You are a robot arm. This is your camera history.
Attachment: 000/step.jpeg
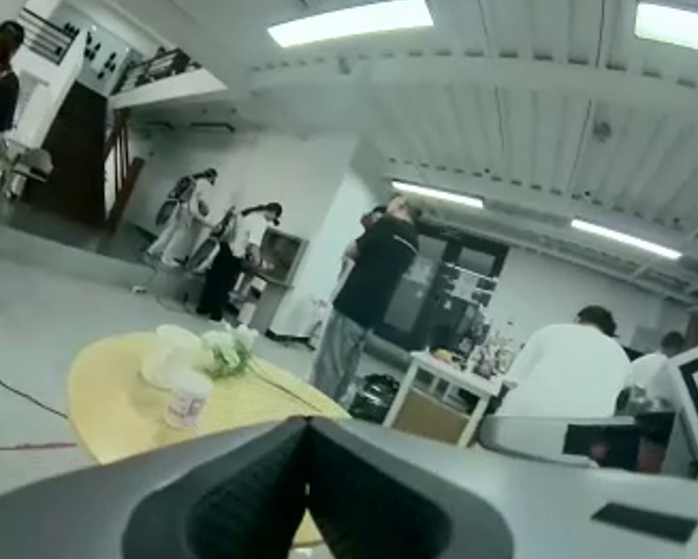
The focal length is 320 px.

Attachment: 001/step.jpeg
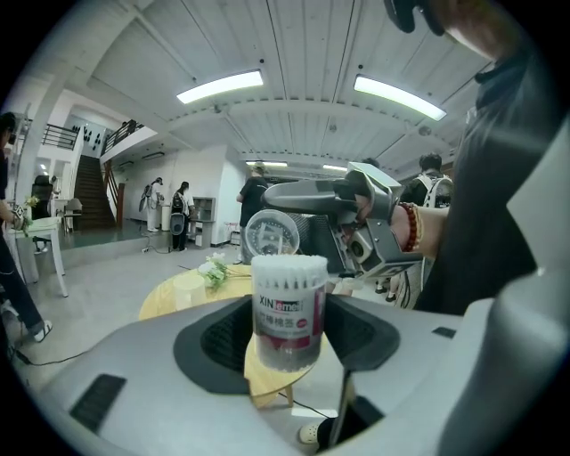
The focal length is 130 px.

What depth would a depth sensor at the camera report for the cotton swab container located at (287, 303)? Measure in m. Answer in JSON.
{"answer_m": 0.07}
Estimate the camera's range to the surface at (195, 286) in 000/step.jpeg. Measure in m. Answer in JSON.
{"answer_m": 3.64}
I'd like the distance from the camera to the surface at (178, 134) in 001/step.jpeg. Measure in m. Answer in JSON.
{"answer_m": 2.34}
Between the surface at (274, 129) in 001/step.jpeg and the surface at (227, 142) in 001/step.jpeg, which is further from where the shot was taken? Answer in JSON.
{"answer": "surface at (227, 142) in 001/step.jpeg"}
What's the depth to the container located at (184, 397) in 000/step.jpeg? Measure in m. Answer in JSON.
{"answer_m": 0.40}
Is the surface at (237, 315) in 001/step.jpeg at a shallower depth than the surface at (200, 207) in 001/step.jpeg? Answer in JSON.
{"answer": true}
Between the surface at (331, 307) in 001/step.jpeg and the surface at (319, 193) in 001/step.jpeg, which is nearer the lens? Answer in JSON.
{"answer": "surface at (331, 307) in 001/step.jpeg"}
